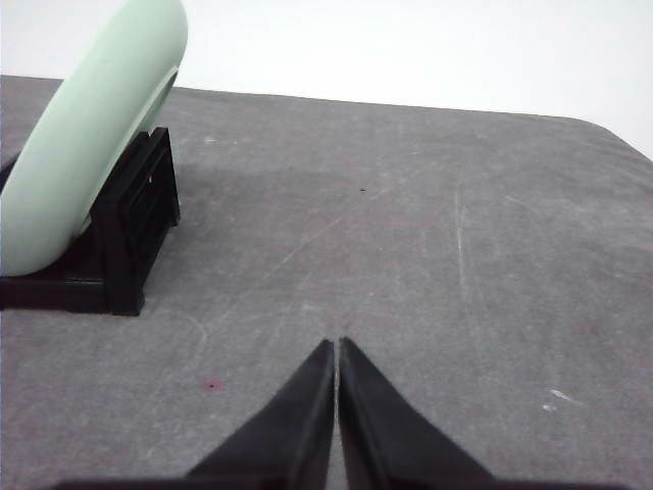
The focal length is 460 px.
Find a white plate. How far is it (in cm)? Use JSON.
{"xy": [109, 101], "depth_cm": 20.8}
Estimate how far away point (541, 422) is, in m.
0.249
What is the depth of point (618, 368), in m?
0.286
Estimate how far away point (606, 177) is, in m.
0.536
